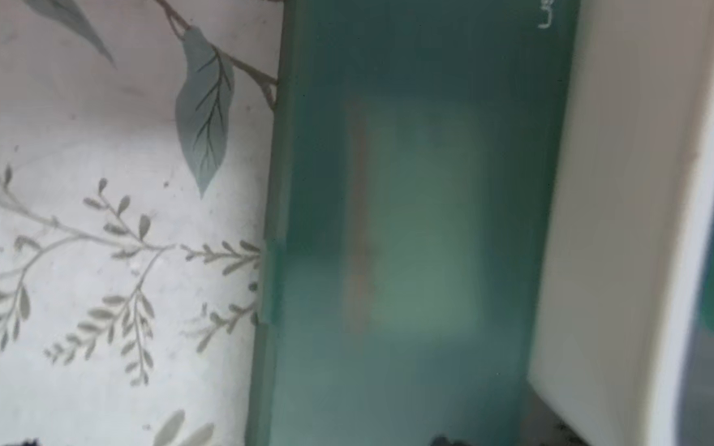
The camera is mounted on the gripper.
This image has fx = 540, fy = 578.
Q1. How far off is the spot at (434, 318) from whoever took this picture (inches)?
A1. roughly 5.8 inches

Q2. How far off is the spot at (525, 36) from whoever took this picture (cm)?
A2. roughly 13.8 centimeters

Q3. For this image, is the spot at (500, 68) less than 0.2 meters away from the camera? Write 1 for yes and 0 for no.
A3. 1

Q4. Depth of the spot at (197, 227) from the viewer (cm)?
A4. roughly 14.0 centimeters

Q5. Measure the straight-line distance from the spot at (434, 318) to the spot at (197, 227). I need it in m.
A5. roughly 0.064 meters

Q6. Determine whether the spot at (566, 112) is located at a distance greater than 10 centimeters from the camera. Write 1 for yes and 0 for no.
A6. 1

